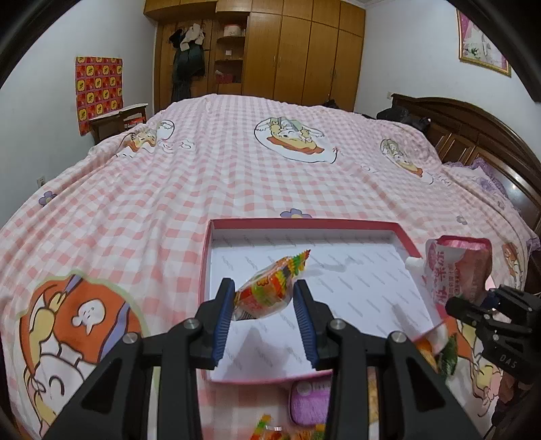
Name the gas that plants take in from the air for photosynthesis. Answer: Carbon dioxide
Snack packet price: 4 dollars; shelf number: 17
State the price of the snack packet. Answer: 4 dollars
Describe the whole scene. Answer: A bedroom is seen from above a bed covered with a pink and white checked spread printed with cartoon characters. A white tray with a red rim sits on the bed, with a colourful packet between the dark gripper fingers and more items around it. Wooden wardrobes stand at the back, and another dark gripper holds a shiny pack on the right.
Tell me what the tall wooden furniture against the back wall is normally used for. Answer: It is a wardrobe, normally used for storing clothes and other belongings.
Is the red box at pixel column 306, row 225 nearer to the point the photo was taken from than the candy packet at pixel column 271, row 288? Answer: no
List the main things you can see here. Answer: A bed with a cartoon-print spread, a red-rimmed white tray, colourful packets, two dark grippers, wooden wardrobes, dark hanging clothes and a framed picture.
